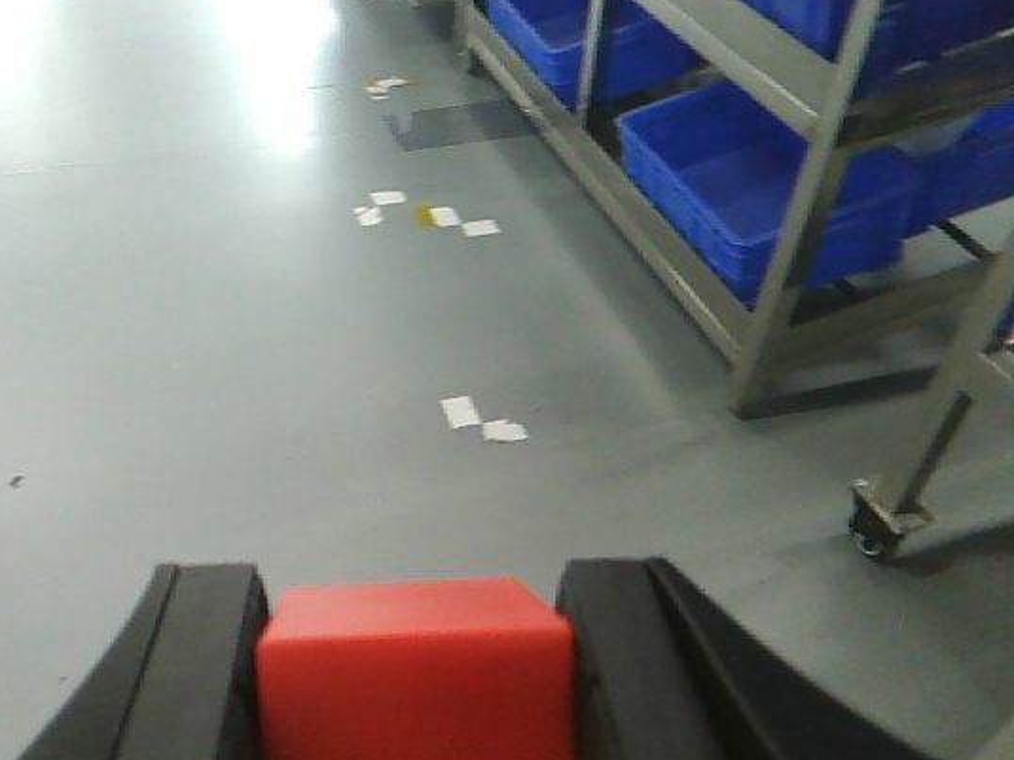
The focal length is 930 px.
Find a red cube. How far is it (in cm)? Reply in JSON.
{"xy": [417, 728], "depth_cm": 10.0}
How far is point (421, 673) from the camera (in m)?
0.10
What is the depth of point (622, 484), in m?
1.42
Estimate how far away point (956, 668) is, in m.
1.21
